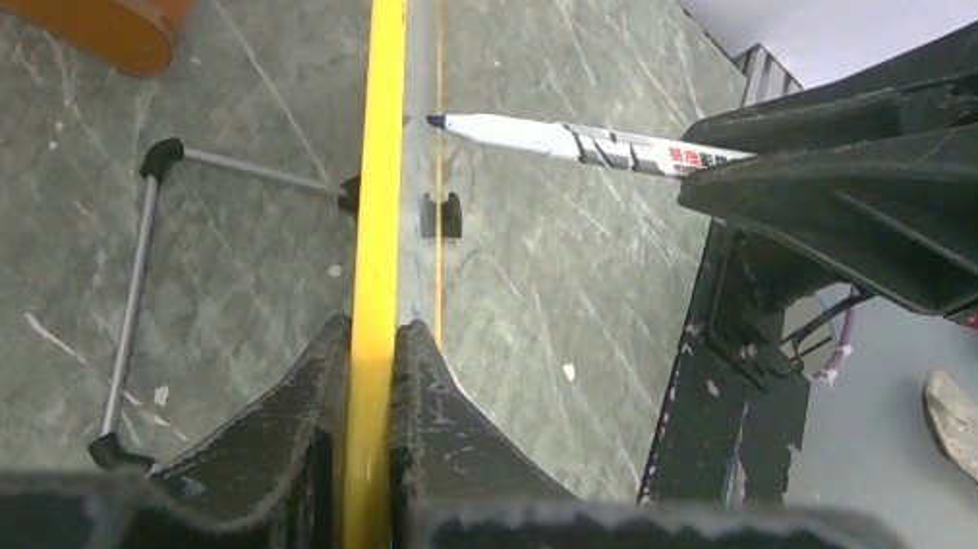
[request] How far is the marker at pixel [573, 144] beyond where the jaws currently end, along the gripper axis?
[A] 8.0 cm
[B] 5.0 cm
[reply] A
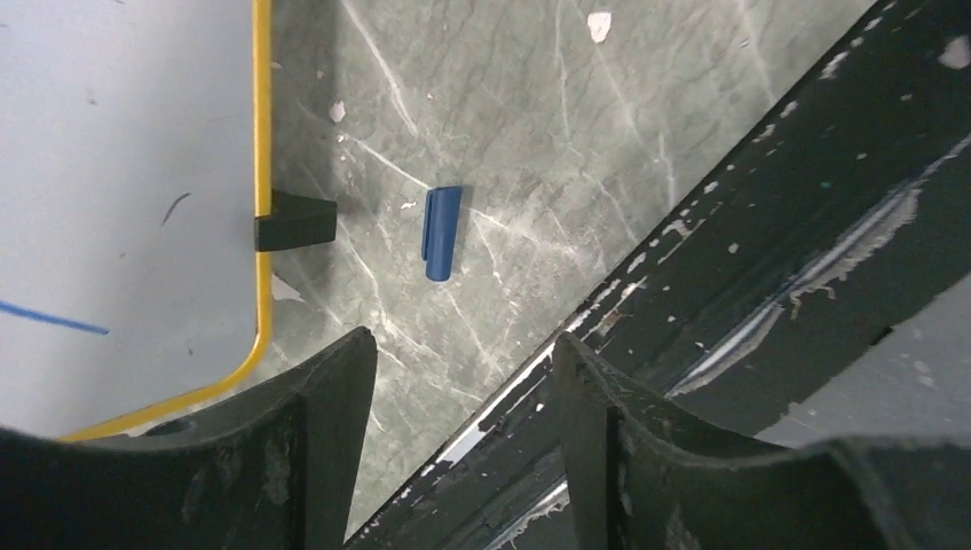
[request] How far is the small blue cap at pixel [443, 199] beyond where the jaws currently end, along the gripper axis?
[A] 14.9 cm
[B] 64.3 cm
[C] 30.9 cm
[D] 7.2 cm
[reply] D
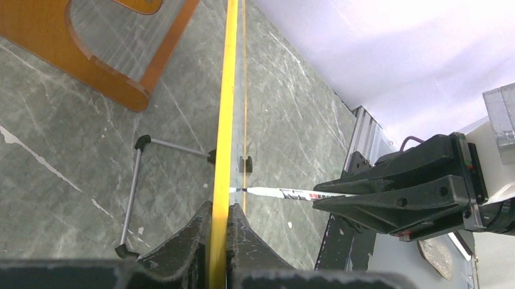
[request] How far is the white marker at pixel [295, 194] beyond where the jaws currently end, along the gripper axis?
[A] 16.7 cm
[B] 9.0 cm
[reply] B
